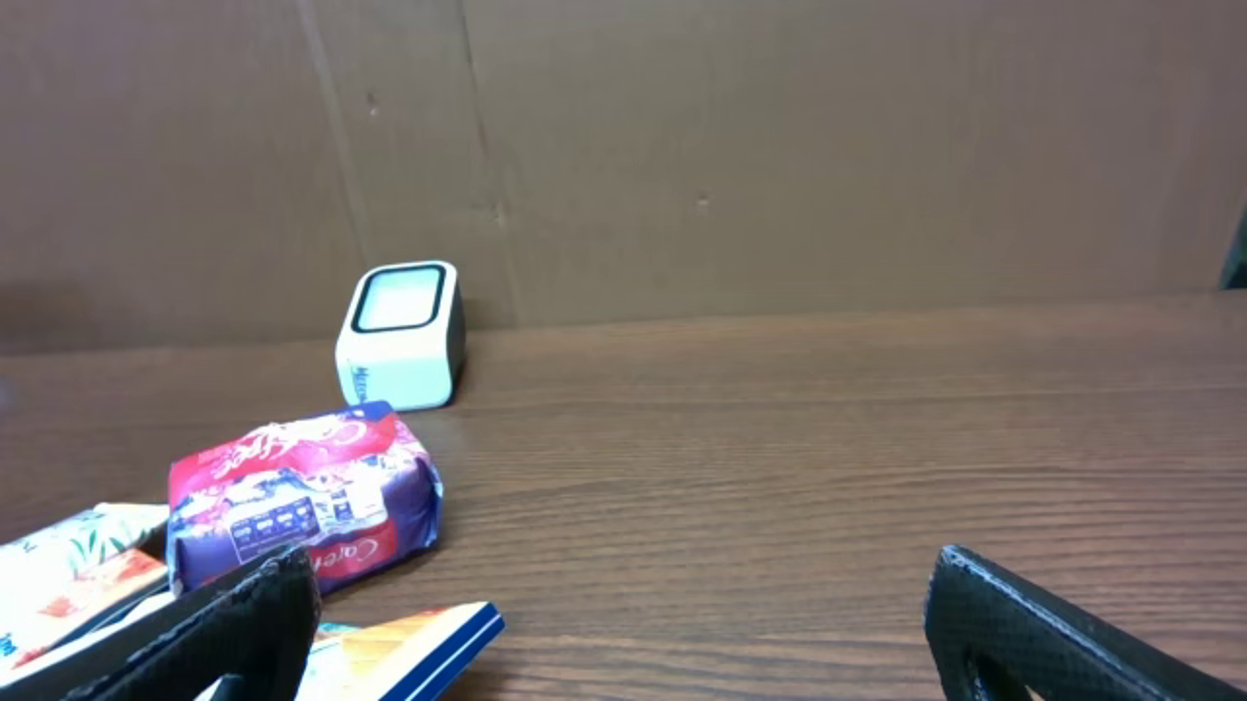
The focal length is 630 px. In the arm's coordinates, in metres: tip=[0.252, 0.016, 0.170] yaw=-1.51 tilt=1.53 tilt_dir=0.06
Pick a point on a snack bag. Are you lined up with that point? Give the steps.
Snack bag: pixel (322, 483)
Spot straight below the gripper: below the image
Error right in the image ≈ -0.165 m
Error up in the image ≈ 0.188 m
Image right, in the arm's axes = (cos(yaw), sin(yaw)) = (cos(-1.51), sin(-1.51)) = (0.061, -0.998)
Image up, in the arm's axes = (-sin(yaw), cos(yaw)) = (0.998, 0.061)
Move = error right * image right + error up * image up = -0.165 * (0.061, -0.998) + 0.188 * (0.998, 0.061) = (0.178, 0.176) m
Goal = tip + move = (0.252, 0.016) + (0.178, 0.176) = (0.430, 0.192) m
Length of the move = sqrt(0.178^2 + 0.176^2) = 0.250 m
Lined up (within 0.02 m)? 0.250 >= 0.02, so no
